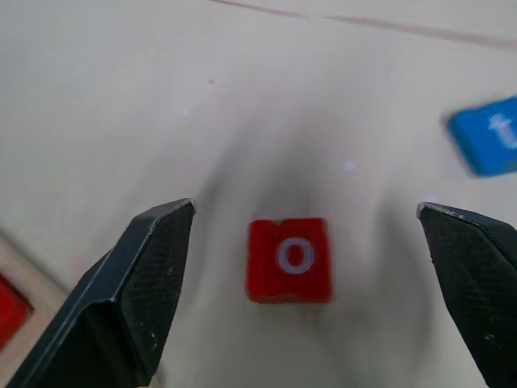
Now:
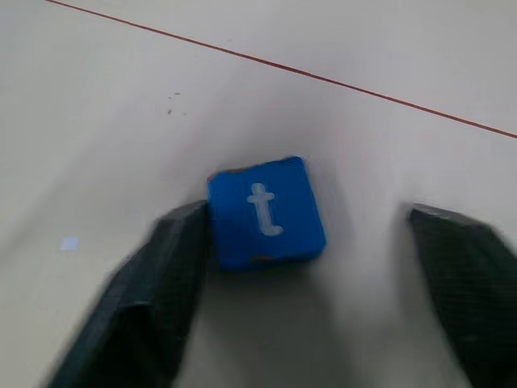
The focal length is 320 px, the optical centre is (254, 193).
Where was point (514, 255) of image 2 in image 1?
on the gripper
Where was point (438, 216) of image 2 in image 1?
on the gripper
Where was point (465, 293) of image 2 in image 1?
on the gripper
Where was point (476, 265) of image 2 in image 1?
on the gripper
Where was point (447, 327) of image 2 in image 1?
on the gripper
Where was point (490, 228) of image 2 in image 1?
on the gripper
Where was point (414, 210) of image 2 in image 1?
on the gripper
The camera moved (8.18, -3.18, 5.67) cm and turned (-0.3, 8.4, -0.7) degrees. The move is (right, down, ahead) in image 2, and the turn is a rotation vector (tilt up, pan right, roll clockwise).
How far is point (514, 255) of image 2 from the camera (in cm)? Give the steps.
In image 1: it moves with the camera, so can't triangulate
Depth ≈ 6.5 cm
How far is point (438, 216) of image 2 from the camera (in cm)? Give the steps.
In image 1: it moves with the camera, so can't triangulate
Depth ≈ 8.0 cm
